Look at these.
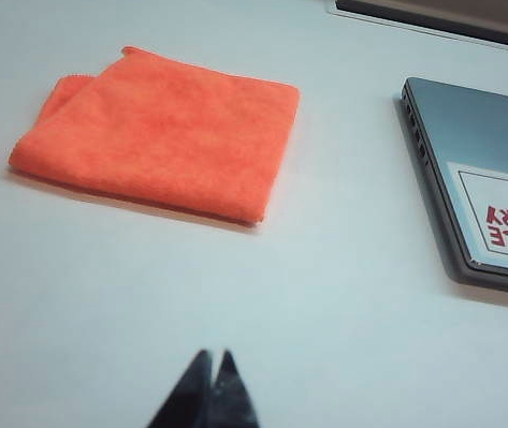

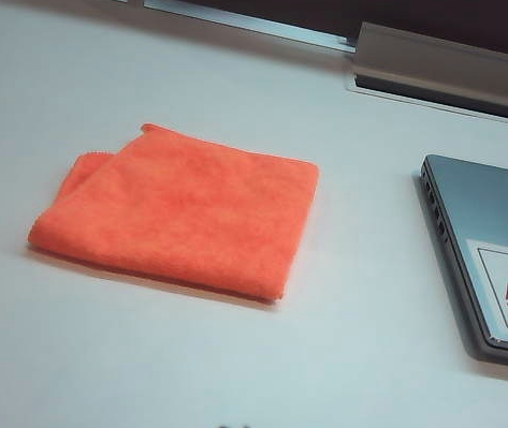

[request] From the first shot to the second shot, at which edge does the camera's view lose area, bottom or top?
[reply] bottom
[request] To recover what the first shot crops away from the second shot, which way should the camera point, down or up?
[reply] up
